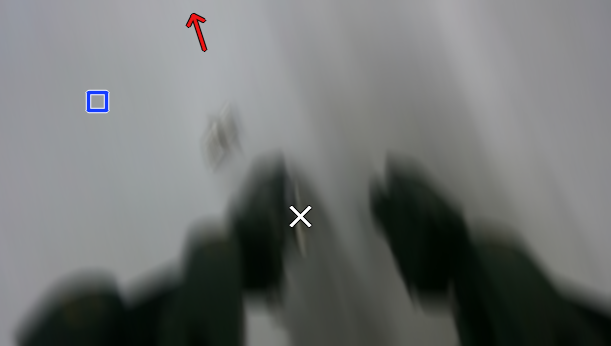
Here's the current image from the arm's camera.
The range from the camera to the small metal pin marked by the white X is 0.110 m.
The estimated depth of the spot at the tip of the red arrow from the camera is 0.113 m.
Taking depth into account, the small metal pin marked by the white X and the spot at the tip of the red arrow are 0.082 m apart.
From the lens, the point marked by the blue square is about 0.110 m away.
